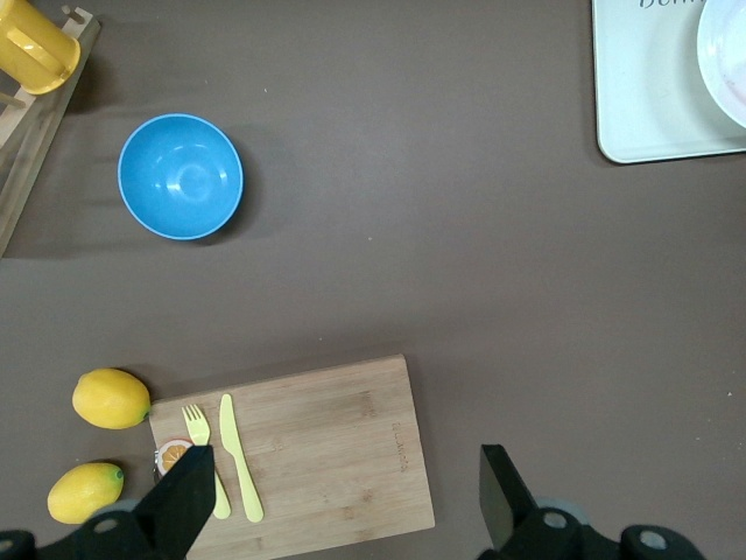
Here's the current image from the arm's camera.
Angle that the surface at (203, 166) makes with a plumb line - 79 deg
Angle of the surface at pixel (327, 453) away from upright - 90 deg
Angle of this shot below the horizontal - 84 deg
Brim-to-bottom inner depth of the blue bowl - 41 millimetres
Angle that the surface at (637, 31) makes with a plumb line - 89 deg
